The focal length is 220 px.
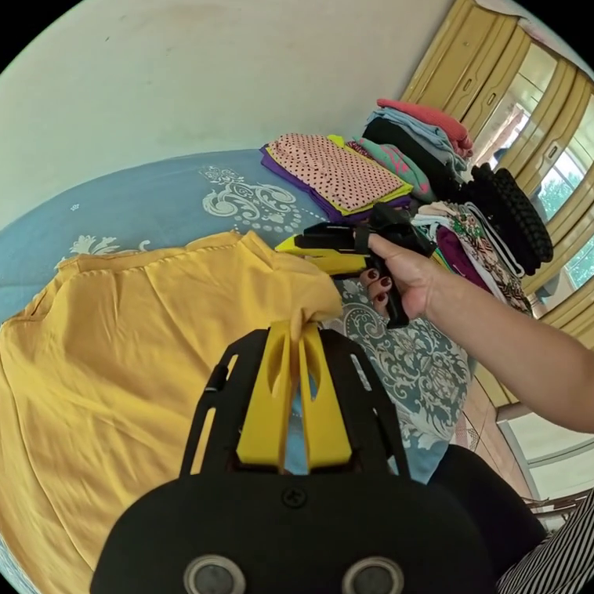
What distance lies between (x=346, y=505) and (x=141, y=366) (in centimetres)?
37.2

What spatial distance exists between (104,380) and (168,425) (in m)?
0.137

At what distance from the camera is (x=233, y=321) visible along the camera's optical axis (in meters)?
0.387

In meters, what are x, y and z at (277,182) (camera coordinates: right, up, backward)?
(-0.072, 0.450, -0.808)

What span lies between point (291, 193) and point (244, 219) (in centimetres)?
26.2

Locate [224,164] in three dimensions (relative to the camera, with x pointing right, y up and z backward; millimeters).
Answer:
(-287, 550, -796)

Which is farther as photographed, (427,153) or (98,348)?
(427,153)

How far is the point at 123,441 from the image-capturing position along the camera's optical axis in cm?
21.4

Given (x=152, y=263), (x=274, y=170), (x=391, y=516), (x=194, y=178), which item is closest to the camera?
(x=391, y=516)

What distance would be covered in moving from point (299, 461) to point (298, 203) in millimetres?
746

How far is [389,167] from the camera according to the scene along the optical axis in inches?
37.16

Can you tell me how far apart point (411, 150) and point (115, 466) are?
151.1 centimetres

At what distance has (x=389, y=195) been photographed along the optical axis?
77.7 centimetres

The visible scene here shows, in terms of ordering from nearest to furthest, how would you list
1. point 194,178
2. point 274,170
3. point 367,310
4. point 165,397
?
1. point 165,397
2. point 367,310
3. point 194,178
4. point 274,170

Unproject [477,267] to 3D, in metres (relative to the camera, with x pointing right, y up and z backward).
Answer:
(0.542, 0.110, -0.537)

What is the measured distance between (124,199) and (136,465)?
696 mm

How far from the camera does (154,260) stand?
414 mm

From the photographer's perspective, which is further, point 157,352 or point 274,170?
point 274,170

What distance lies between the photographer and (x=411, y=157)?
0.941 m

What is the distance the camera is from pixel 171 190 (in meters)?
0.603

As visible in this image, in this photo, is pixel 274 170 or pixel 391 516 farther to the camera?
pixel 274 170

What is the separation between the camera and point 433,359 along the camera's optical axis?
494mm

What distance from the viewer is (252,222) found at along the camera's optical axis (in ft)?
1.999
